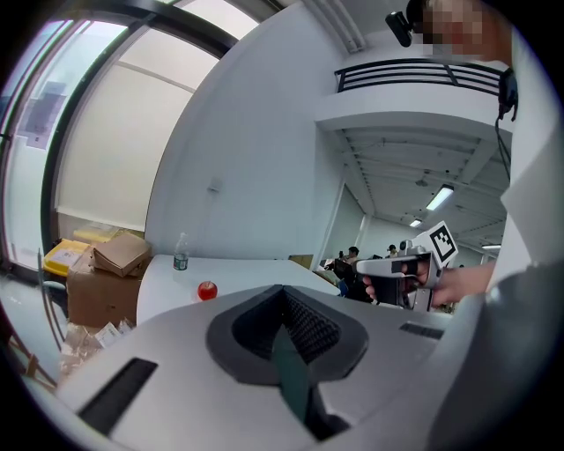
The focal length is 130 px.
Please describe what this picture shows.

A wide-angle view from a gripper-mounted camera shows a white table with a few items on it, cardboard boxes to the left, and a person's hand holding a device with a black-and-white square marker on the right.

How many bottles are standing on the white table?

One bottle.

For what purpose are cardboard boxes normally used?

They are normally used for packing, storing or shipping goods.

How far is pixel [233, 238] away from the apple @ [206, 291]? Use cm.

about 58.5 cm

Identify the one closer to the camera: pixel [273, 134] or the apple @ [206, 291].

the apple @ [206, 291]

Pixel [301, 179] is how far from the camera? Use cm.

about 141.3 cm

